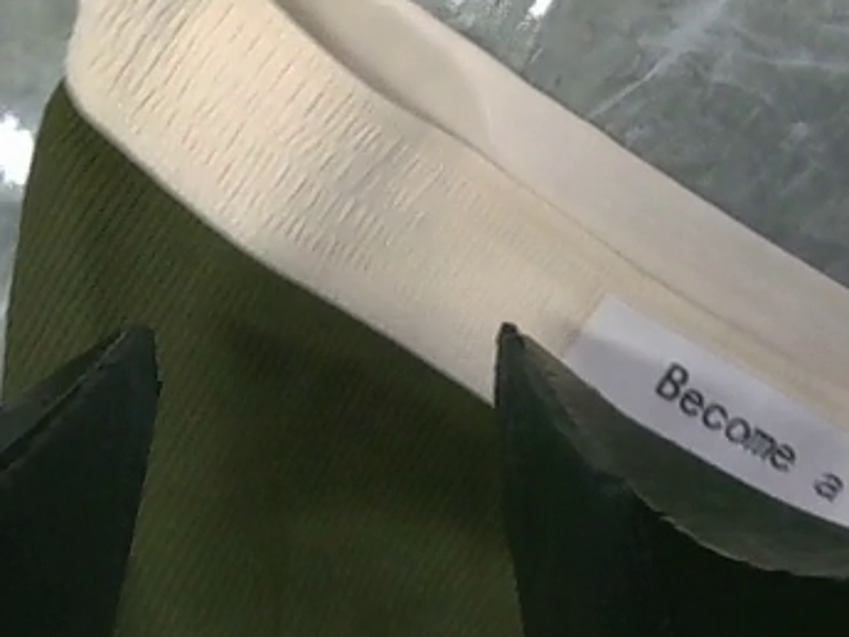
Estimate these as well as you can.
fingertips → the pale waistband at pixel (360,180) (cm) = 3
